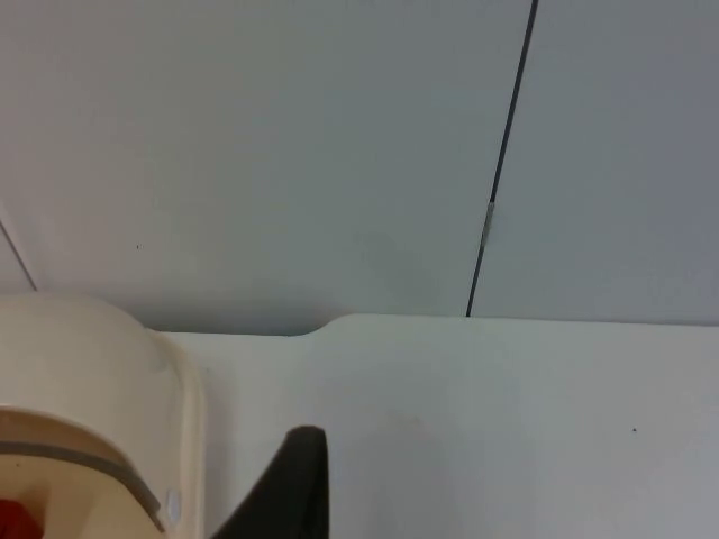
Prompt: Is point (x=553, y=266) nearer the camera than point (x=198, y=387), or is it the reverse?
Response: point (x=198, y=387)

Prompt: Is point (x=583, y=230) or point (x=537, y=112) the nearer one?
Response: point (x=537, y=112)

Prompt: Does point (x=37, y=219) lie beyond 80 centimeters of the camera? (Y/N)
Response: N.

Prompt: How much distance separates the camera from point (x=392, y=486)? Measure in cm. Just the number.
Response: 52.6

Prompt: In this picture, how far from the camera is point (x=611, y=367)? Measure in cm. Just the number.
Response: 60.1

